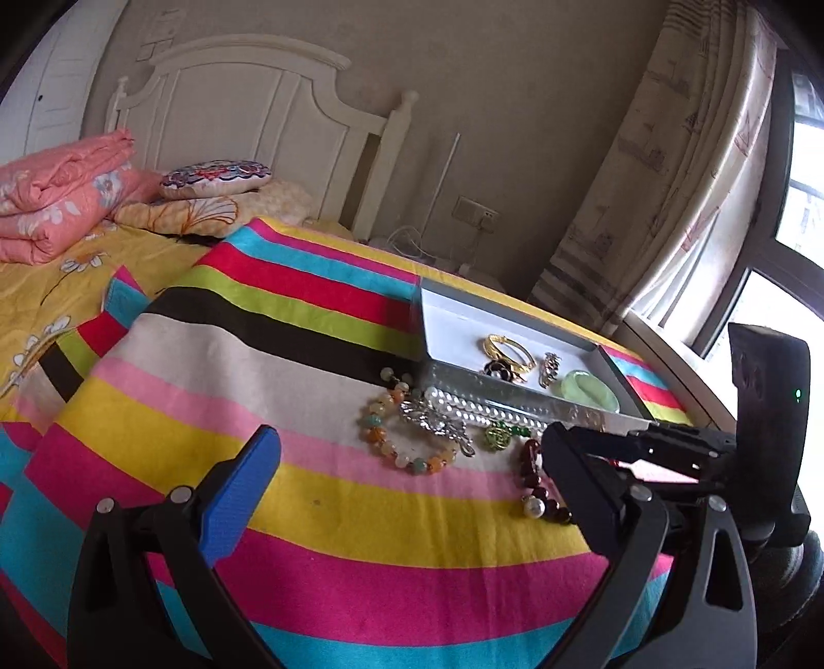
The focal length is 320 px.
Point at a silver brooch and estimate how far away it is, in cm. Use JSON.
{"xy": [418, 412], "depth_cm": 20.5}
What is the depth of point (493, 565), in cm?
13.5
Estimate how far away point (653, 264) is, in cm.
59.2
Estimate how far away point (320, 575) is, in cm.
10.7
